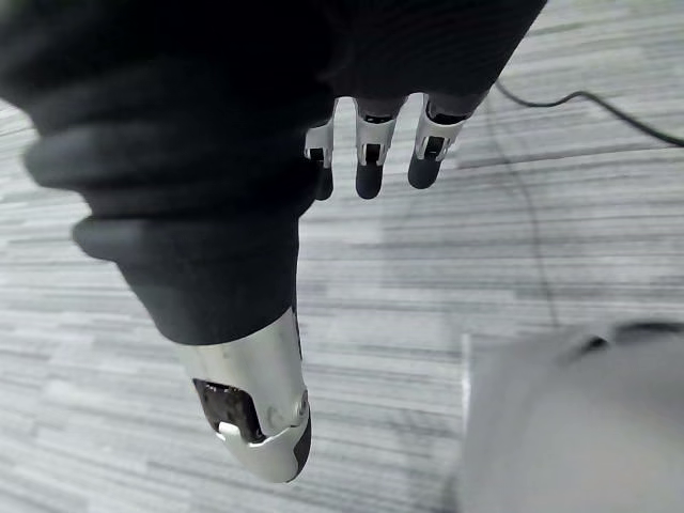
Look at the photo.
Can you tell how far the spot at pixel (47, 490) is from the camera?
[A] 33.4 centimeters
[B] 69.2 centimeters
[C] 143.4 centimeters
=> [B] 69.2 centimeters
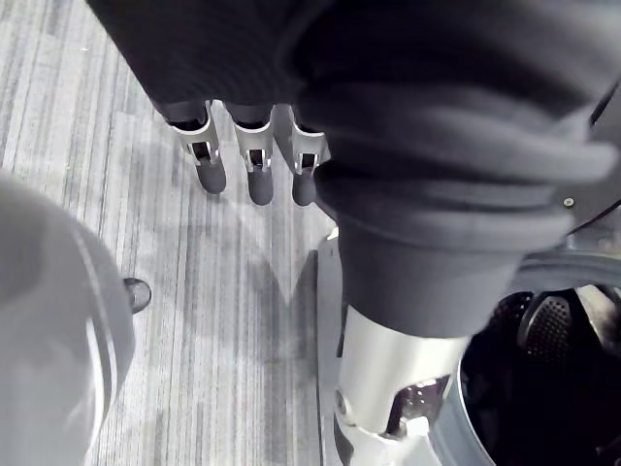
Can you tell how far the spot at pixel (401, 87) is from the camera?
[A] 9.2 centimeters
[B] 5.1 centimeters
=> [B] 5.1 centimeters
